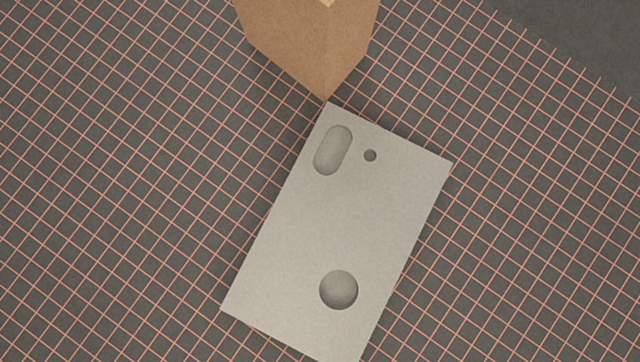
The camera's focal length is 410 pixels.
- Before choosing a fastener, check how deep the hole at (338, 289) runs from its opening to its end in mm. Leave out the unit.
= 18
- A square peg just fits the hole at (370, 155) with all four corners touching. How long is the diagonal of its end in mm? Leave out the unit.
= 11
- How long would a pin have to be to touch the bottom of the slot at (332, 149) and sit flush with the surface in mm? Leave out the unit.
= 9
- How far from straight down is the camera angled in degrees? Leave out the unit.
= 6
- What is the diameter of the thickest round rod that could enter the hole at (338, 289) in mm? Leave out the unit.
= 31
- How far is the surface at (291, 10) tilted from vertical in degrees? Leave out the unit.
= 0
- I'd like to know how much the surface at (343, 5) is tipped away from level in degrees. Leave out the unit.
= 90
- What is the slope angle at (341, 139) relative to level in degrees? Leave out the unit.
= 0
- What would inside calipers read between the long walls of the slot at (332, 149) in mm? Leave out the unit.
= 23
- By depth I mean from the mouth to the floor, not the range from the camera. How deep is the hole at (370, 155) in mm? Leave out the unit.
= 11
